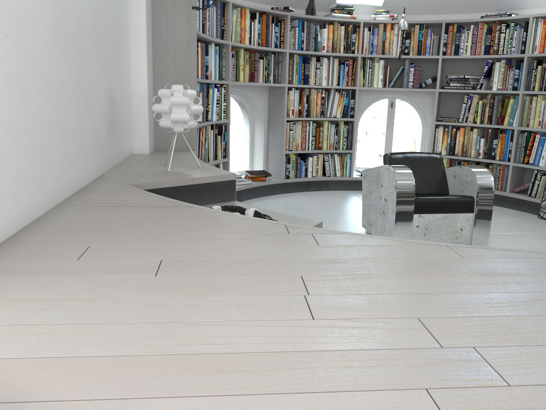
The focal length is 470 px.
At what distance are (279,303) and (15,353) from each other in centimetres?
56

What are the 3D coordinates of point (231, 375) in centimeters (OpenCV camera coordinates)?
(-7, 33, 85)

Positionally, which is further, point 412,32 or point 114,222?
point 412,32

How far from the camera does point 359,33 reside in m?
5.61

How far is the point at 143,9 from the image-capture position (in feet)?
11.2

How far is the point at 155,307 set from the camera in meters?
1.11

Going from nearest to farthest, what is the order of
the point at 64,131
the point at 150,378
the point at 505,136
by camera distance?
the point at 150,378 < the point at 64,131 < the point at 505,136

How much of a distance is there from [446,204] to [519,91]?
224cm

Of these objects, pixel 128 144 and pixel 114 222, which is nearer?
pixel 114 222

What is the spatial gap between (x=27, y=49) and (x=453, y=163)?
5264 millimetres

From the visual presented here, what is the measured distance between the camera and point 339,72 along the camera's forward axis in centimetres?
573

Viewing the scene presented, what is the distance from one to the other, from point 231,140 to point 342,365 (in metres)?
26.2

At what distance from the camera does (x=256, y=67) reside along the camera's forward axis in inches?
203

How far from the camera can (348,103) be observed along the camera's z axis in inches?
230

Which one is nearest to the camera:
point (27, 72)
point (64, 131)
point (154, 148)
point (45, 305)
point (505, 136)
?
point (45, 305)

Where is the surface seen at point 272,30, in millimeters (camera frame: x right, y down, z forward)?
(-3, -1773, 5223)

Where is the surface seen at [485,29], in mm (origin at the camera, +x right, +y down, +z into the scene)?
(2360, -1788, 5250)

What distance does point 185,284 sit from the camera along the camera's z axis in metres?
1.24

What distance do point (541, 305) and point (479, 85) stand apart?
4.73 metres

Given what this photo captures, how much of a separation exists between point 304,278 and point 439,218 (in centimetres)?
263

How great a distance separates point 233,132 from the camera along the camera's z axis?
87.7ft

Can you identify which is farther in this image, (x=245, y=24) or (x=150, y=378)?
(x=245, y=24)

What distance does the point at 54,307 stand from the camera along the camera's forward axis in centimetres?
109
